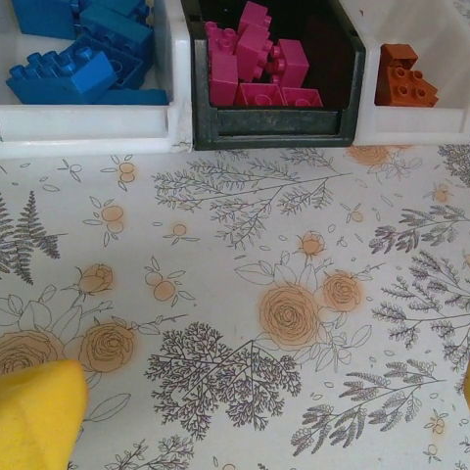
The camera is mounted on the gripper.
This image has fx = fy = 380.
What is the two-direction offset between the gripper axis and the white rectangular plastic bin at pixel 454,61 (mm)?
Adjust 158 millimetres right and 65 millimetres up.
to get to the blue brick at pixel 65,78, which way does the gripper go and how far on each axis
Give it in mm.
Approximately 120 millimetres left, 58 millimetres up and 168 millimetres forward.
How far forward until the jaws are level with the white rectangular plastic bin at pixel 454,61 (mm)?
About 289 millimetres along the axis.
